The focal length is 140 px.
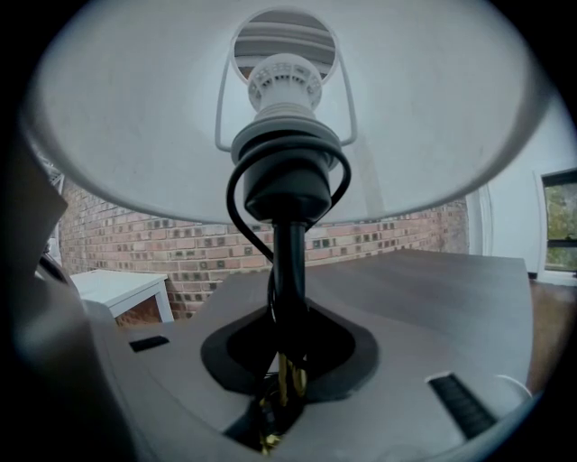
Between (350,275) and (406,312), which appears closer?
(406,312)

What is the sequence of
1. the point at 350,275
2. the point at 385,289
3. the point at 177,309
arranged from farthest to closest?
the point at 177,309 → the point at 350,275 → the point at 385,289

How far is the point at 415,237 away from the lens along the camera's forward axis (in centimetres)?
89.5

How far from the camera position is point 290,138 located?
0.07m

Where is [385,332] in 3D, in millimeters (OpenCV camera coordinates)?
(176, 192, 184)

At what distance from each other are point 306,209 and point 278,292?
0.174 ft

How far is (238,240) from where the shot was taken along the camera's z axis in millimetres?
679

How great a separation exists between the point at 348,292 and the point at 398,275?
0.24 m

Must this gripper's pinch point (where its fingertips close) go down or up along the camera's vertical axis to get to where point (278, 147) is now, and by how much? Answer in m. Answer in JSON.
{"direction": "up", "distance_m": 0.099}

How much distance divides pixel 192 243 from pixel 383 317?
2.759ft

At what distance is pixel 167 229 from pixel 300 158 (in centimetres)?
88.1

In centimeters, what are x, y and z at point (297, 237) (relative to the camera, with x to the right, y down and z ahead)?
(0.5, 0.5, 8.0)

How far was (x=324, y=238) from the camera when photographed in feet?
2.47

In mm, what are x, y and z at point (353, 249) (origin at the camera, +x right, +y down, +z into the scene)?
(392, 126, 785)

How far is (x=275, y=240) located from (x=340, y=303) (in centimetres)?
33.7

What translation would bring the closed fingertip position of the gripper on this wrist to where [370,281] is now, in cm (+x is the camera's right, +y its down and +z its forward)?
(28.9, 13.4, 31.4)

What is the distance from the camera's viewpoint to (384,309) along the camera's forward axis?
9.93 inches

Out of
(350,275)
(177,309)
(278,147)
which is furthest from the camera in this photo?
(177,309)

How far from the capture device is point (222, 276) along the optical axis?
657mm

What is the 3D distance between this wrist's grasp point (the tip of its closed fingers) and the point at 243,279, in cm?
54.9

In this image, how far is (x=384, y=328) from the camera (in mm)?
196

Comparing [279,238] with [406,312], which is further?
[406,312]

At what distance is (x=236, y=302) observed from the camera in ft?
1.20

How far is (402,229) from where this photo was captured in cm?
86.7

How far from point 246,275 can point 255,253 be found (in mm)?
124

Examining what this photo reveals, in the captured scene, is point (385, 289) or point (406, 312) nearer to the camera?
point (406, 312)

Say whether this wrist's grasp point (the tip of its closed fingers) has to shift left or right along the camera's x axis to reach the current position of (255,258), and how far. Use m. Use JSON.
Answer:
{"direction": "left", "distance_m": 0.174}
